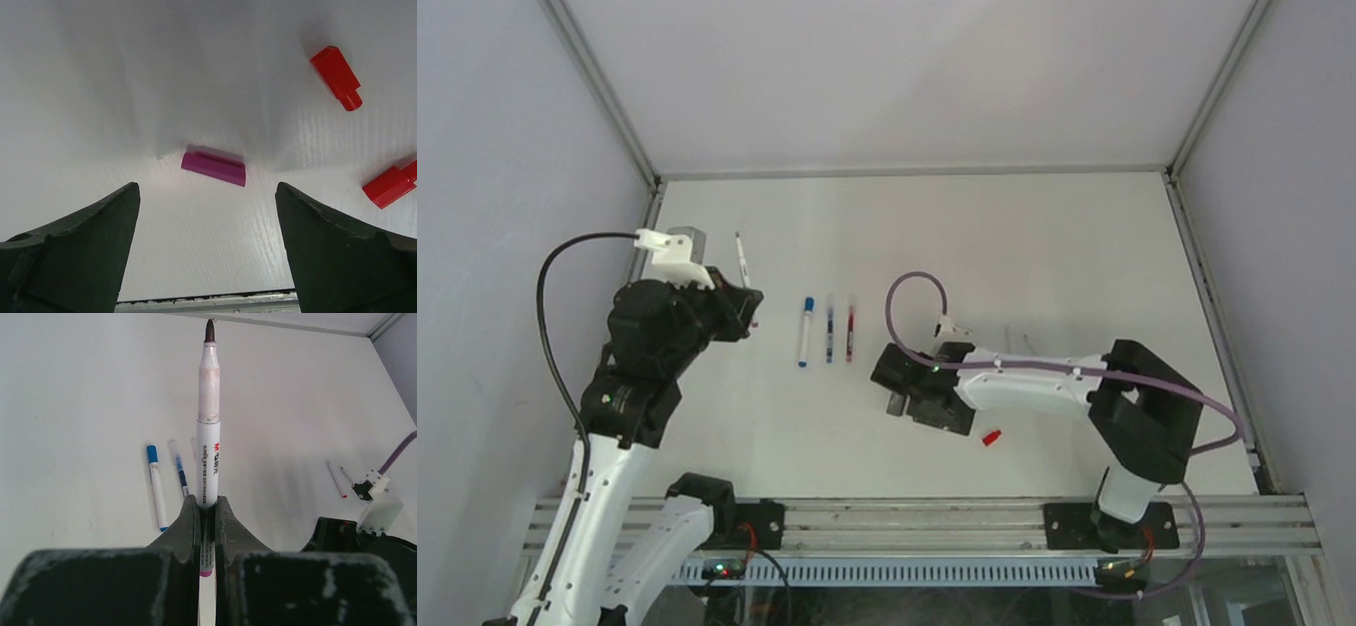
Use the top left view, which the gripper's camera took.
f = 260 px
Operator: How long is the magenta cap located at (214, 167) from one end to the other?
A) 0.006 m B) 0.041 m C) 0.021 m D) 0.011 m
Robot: B
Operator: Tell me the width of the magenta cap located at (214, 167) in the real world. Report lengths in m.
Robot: 0.015 m.
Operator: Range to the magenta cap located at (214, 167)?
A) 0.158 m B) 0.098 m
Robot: A
